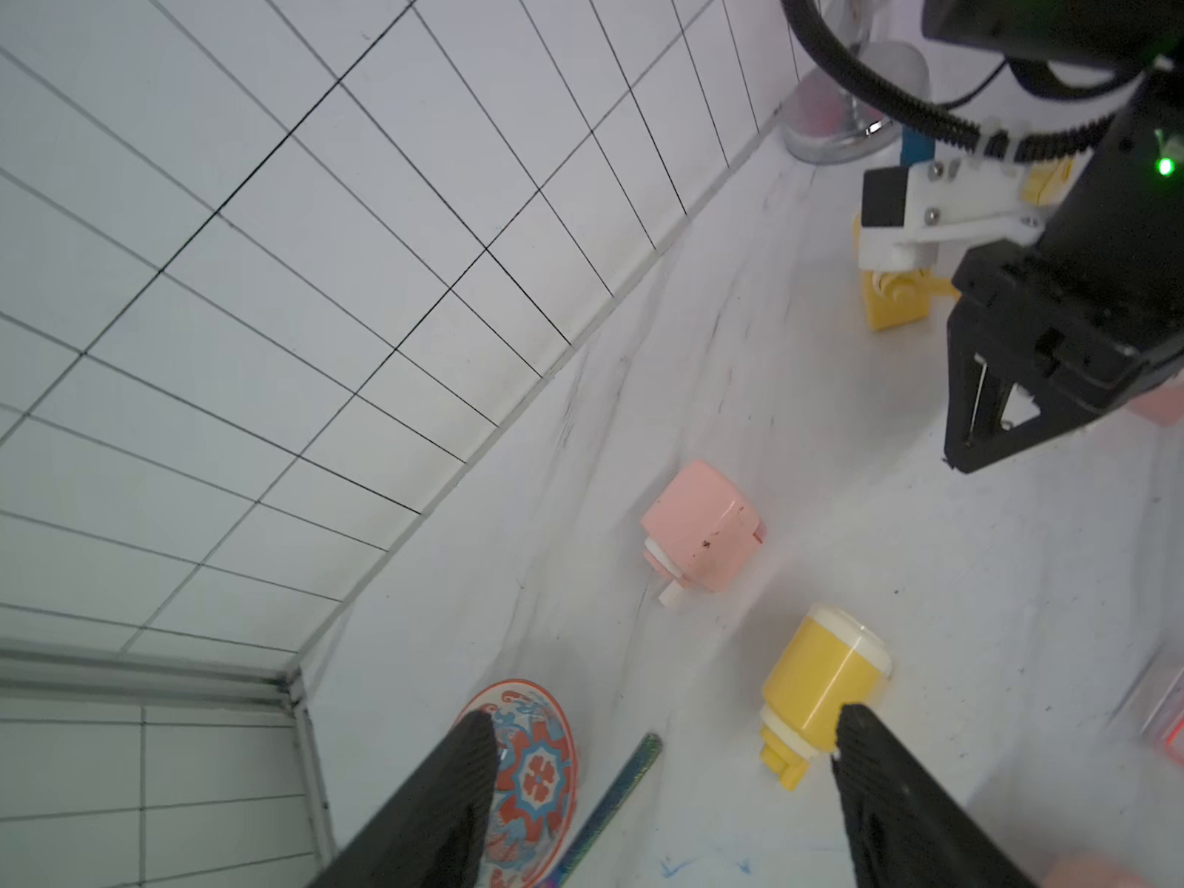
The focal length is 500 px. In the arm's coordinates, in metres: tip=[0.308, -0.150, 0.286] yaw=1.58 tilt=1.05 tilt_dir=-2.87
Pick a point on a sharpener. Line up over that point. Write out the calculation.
Sharpener: pixel (822, 688)
Where the gripper would land: (802, 741)
Offset right in the picture ≈ 0.014 m
Offset up in the picture ≈ 0.021 m
Picture right, in the arm's axes = (cos(yaw), sin(yaw)) = (cos(1.58), sin(1.58)) = (-0.009, 1.000)
Picture up, in the arm's axes = (-sin(yaw), cos(yaw)) = (-1.000, -0.009)
Move = offset right · picture right + offset up · picture up = 0.014 · (-0.009, 1.000) + 0.021 · (-1.000, -0.009) = (-0.021, 0.014) m
Target = tip + move = (0.308, -0.150) + (-0.021, 0.014) = (0.287, -0.136) m
Distance to move = √((-0.021)² + 0.014²) = 0.025 m
Lined up already (within 0.02 m)? 0.025 ≥ 0.02, so no
